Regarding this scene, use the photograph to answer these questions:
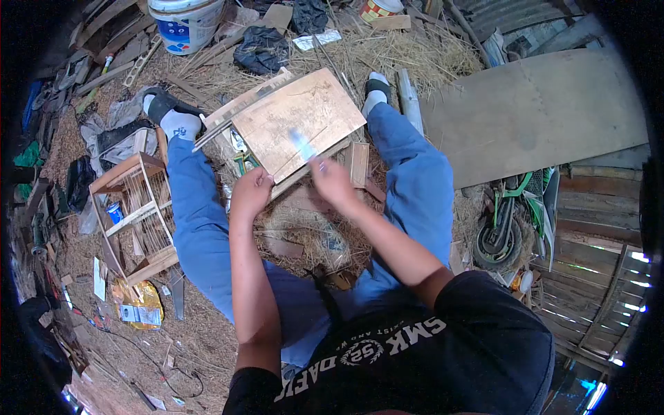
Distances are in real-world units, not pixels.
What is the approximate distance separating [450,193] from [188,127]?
2.561ft

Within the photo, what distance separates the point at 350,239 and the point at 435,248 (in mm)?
409

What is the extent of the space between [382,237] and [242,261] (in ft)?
0.877

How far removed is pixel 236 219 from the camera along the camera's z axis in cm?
35.6

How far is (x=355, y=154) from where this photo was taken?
2.491 feet

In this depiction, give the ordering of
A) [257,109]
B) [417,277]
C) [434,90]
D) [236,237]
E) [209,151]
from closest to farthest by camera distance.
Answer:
[236,237], [417,277], [257,109], [209,151], [434,90]

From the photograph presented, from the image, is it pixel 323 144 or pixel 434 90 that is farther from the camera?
pixel 434 90

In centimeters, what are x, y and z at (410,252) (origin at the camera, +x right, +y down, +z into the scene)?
(15.2, 8.3, 39.4)

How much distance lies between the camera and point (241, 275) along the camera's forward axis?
1.108 feet

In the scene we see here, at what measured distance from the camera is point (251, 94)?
462mm

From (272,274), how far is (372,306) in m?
0.236

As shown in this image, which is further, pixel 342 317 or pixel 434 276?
pixel 342 317

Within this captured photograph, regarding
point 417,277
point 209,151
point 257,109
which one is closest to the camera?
point 417,277

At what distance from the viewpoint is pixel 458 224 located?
1.087 m

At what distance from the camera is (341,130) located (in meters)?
0.502

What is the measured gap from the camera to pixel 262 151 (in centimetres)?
44.0

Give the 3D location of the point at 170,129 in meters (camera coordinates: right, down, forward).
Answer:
(-0.513, -0.257, 0.488)

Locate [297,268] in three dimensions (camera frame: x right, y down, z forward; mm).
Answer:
(-132, 215, 762)

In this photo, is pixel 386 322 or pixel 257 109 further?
pixel 257 109

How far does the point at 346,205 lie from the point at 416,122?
624 millimetres

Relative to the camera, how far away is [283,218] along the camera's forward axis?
2.324ft

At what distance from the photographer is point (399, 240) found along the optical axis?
0.399m

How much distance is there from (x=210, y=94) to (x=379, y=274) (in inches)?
32.25
